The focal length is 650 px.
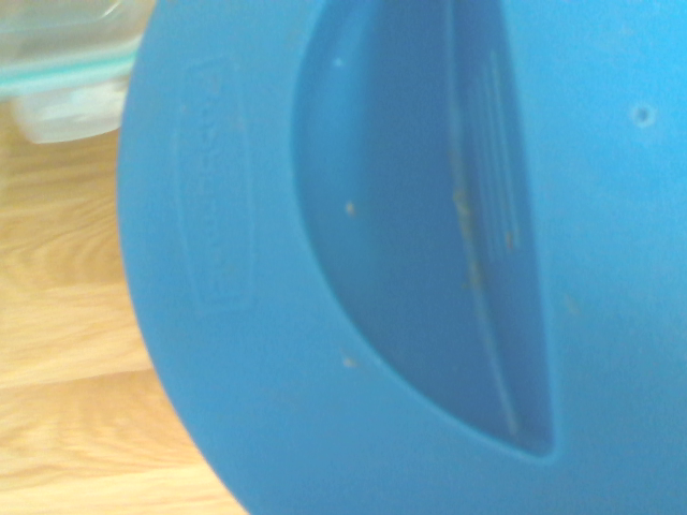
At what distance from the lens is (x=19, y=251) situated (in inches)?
14.19

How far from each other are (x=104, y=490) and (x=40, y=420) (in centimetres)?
5.0

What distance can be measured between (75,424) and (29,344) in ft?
0.163

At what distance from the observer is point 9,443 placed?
0.330 metres

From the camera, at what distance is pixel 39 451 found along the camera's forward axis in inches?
12.98

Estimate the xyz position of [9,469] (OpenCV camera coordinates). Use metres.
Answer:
(-0.167, 0.108, 0.327)

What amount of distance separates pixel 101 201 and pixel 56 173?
0.032 metres

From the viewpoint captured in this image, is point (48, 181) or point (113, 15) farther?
point (48, 181)

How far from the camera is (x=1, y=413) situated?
335mm

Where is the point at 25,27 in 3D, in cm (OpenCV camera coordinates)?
(-15.4, -10.8, 31.7)

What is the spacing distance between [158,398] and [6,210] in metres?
0.138

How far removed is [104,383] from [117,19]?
0.184m

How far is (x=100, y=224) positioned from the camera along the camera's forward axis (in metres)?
0.366

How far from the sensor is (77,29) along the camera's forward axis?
1.053 ft

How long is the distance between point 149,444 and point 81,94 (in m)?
0.177

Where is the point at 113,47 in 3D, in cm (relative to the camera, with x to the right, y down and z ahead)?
(-11.1, -9.8, 31.5)

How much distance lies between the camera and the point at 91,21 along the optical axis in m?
0.322

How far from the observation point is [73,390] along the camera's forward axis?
13.35 inches

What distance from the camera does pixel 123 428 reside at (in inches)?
13.16
